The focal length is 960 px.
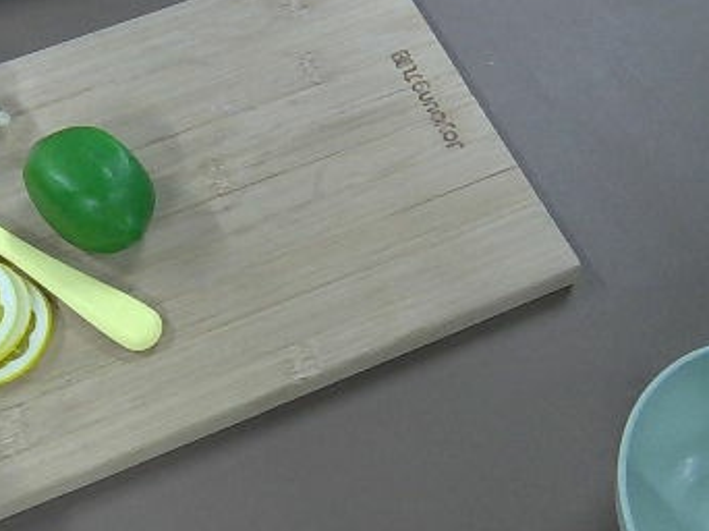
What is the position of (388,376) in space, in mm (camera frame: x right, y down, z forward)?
(16, 53, 458)

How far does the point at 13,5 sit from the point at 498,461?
38.0 cm

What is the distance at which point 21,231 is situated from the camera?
0.469m

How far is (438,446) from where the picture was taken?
0.442 m

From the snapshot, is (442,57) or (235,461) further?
(442,57)

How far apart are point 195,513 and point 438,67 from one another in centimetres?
26.7

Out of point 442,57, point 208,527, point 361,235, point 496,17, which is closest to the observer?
point 208,527

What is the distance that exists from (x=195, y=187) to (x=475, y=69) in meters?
0.175

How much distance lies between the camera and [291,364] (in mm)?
442

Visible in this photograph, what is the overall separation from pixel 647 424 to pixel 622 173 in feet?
0.518

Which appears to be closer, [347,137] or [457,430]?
[457,430]

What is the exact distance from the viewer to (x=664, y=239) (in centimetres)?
50.0

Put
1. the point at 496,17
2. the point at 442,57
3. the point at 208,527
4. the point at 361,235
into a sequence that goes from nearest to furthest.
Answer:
1. the point at 208,527
2. the point at 361,235
3. the point at 442,57
4. the point at 496,17

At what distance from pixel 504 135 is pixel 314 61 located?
11.1 centimetres

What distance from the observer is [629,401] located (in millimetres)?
458

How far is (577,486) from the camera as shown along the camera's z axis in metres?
0.437

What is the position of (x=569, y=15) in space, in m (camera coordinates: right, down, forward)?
(0.123, -0.143, 0.569)

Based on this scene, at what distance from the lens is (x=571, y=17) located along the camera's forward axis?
56.8cm

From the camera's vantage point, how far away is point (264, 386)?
1.430 ft

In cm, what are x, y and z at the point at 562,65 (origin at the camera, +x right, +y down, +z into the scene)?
(11.6, -11.1, 55.2)

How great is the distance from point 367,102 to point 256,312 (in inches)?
5.32

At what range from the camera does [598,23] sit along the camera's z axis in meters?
0.566

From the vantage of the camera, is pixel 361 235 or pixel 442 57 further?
pixel 442 57
